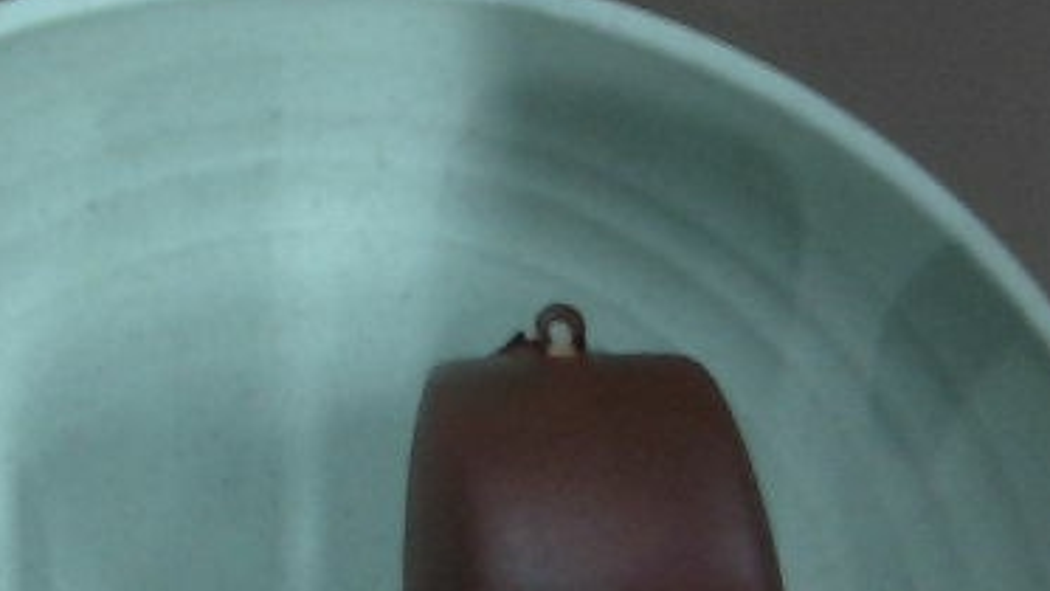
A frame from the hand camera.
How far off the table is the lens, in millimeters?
158
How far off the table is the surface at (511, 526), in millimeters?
39
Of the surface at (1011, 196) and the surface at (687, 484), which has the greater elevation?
surface at (687, 484)
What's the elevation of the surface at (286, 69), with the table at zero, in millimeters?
16
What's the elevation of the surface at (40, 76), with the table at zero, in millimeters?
21
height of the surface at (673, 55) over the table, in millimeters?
26
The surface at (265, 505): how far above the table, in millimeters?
0
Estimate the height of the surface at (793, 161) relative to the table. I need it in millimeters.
21
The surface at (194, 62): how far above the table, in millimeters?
18
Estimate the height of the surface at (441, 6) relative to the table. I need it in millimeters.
25
